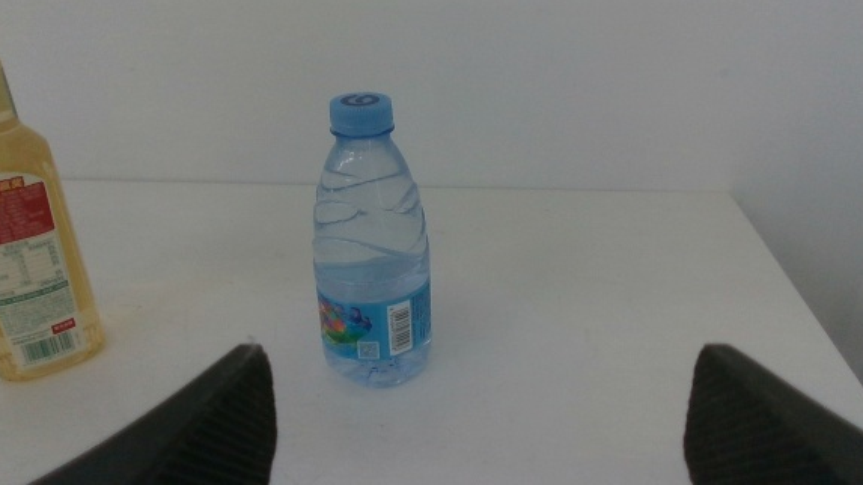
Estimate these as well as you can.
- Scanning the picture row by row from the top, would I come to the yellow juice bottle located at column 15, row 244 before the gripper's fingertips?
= yes
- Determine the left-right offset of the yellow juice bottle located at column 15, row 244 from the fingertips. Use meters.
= 0.238 to the left
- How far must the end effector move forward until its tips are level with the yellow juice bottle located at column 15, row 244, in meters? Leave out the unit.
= 0.237
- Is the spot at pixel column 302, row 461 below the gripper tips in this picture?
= yes
